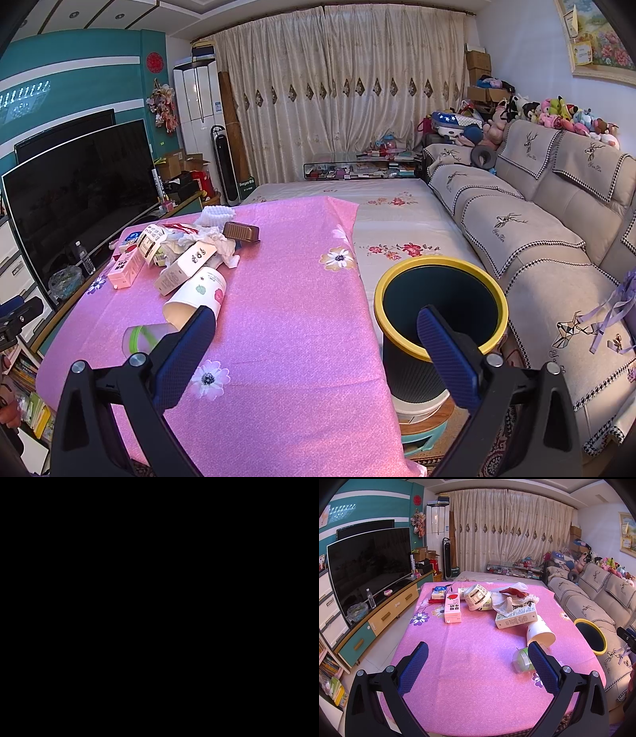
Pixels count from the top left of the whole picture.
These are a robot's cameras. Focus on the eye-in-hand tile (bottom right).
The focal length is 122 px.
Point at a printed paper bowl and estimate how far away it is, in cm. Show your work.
Location: (477, 597)
Opposite edges: (467, 603), (485, 589)
Apparent span = sqrt((485 - 467)^2 + (603 - 589)^2) = 23 px
True span: about 7.5 cm
Distance from the camera = focal length * true span / apparent span = 122 * 7.5 / 23 = 39.8 cm
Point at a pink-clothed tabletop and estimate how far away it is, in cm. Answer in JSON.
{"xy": [469, 658], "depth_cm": 26.1}
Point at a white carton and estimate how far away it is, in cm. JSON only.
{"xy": [515, 618], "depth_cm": 31.1}
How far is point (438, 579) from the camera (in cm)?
229.3
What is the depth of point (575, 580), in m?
1.634
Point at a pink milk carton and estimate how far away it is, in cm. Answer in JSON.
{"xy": [453, 608], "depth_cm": 35.7}
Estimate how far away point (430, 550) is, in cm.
215.8
